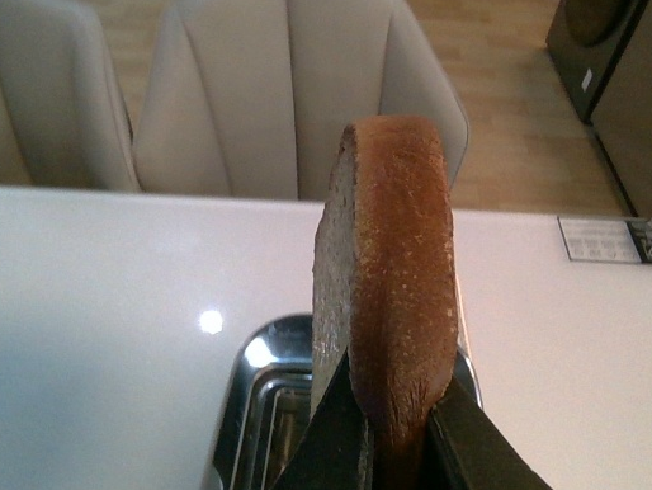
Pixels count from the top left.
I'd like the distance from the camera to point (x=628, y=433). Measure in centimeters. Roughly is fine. 48 centimeters
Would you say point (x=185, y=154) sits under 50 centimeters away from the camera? no
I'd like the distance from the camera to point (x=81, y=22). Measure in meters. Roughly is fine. 0.67 meters
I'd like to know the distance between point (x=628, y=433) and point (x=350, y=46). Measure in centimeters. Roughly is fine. 61 centimeters
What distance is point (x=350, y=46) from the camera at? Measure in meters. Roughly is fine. 0.75 meters
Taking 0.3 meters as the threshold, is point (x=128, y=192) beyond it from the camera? yes
